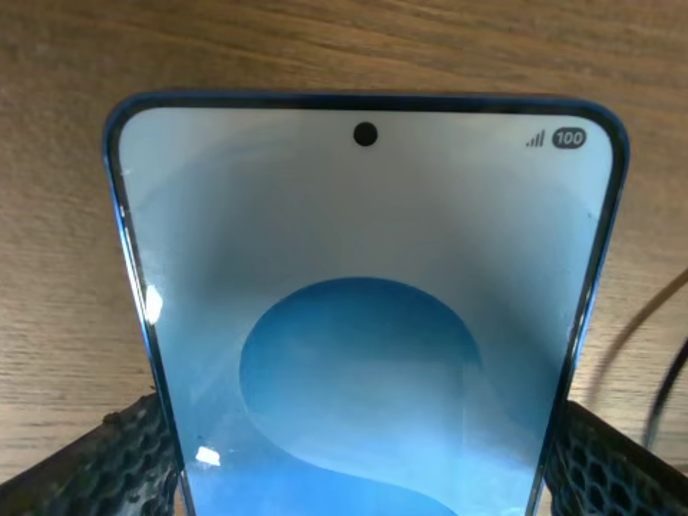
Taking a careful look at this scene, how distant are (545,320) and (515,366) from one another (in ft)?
0.034

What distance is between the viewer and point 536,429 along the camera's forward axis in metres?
0.087

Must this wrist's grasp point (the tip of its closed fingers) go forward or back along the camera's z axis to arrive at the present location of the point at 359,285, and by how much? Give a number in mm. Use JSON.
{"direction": "back", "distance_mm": 17}

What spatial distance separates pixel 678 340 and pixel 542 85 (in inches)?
5.36

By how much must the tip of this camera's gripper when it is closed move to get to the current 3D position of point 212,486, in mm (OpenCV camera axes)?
(-32, 13, 1)

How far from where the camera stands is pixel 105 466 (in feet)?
0.225

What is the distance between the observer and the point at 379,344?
0.082 meters

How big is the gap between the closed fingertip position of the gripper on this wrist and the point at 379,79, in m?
0.110

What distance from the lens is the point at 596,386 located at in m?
0.207

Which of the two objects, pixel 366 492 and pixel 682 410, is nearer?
pixel 366 492

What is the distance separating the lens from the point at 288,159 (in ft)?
0.230

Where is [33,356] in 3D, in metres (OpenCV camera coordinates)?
(-0.115, 0.036, 0.178)

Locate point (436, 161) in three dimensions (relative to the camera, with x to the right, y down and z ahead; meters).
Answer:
(0.014, -0.014, 0.068)

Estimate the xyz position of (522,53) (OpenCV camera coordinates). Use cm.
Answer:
(6.1, -6.9, 15.4)

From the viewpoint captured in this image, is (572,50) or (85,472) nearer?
(85,472)

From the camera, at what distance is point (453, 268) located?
75 millimetres

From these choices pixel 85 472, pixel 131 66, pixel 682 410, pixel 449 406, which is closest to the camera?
pixel 85 472

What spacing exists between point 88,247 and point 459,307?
0.139 meters

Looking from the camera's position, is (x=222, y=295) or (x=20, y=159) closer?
(x=222, y=295)

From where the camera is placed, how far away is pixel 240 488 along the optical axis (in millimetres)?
96

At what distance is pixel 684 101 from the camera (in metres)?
0.163

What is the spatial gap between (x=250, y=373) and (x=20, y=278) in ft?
0.415

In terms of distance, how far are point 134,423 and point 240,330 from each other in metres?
0.022

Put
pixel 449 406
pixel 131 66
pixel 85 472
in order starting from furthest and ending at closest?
pixel 131 66
pixel 449 406
pixel 85 472

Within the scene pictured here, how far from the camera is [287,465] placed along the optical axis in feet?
0.306

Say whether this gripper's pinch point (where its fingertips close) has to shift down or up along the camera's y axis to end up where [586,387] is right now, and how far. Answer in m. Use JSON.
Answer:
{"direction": "down", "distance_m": 0.026}

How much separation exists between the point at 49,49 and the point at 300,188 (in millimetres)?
120
